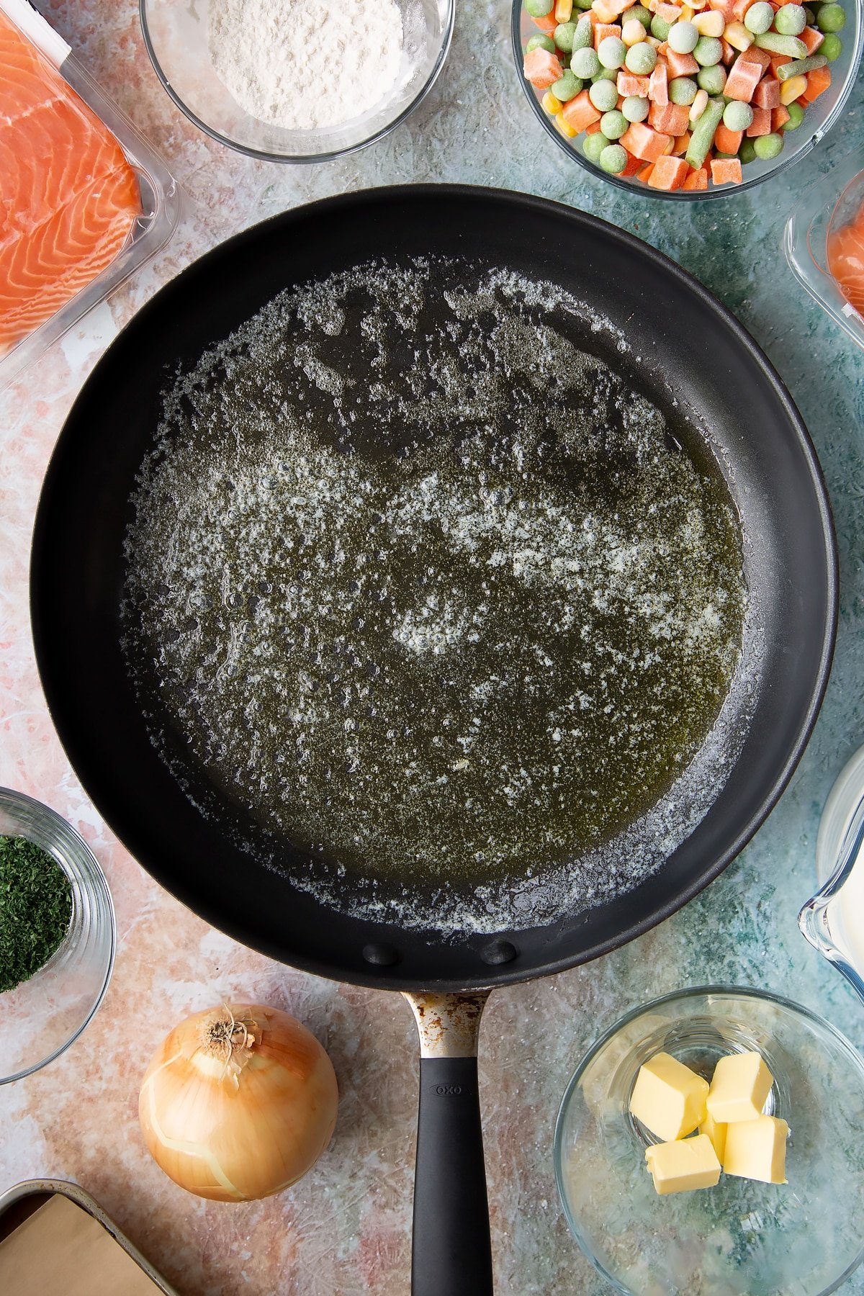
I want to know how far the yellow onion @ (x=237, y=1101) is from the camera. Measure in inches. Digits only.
16.4

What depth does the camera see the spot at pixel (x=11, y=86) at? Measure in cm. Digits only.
43.0

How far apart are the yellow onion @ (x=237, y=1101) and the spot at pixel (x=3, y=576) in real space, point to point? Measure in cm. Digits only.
23.3

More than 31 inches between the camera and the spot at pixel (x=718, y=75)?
No.

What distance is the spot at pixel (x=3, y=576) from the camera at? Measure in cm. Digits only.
45.9

